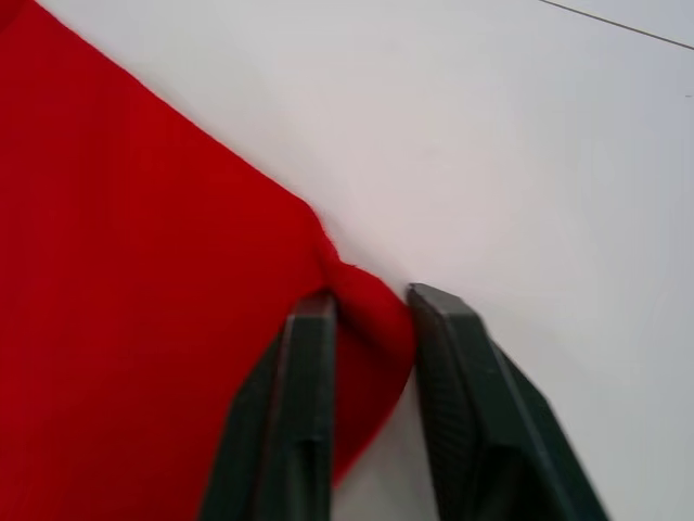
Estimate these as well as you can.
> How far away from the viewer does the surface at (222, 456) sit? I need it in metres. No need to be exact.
0.06
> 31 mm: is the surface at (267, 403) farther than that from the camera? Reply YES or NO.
YES
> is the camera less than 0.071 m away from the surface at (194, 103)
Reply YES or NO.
NO
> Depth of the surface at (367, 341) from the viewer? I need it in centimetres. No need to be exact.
9
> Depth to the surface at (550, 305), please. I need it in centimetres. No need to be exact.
10
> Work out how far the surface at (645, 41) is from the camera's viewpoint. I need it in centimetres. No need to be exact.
13
